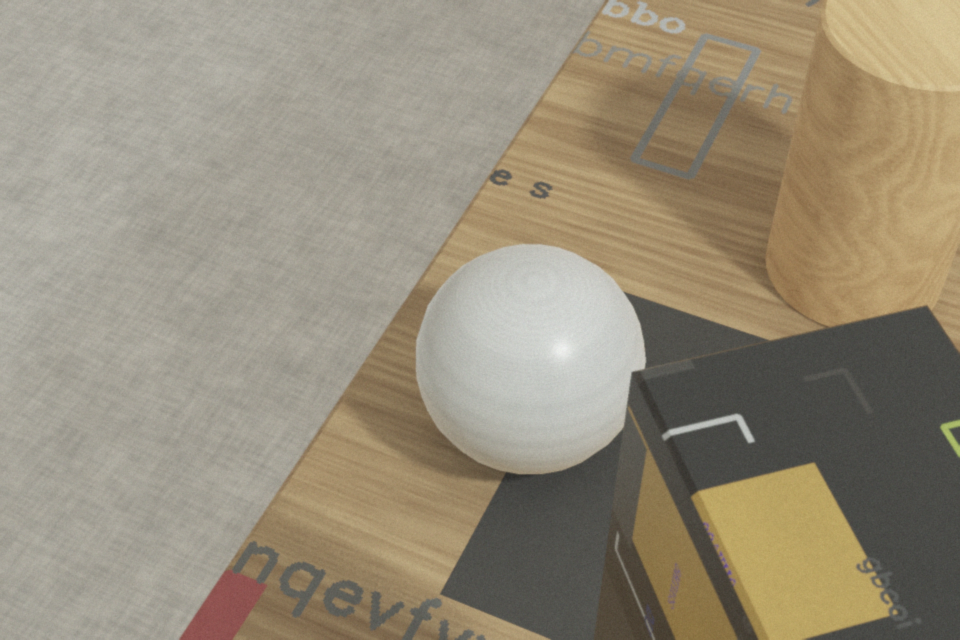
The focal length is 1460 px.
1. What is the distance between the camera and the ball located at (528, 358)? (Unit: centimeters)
33.4 cm.
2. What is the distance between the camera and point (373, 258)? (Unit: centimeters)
146.7 cm.
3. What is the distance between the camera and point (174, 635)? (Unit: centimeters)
118.2 cm.
